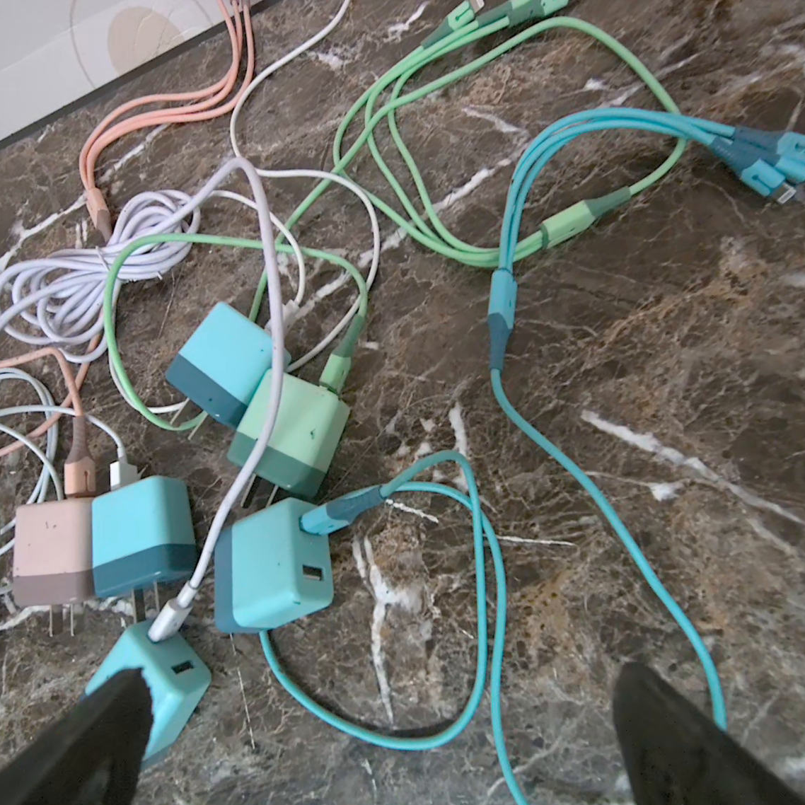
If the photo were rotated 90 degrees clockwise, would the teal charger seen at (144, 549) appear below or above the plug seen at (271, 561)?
above
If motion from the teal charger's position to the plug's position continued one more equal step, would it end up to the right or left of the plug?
right
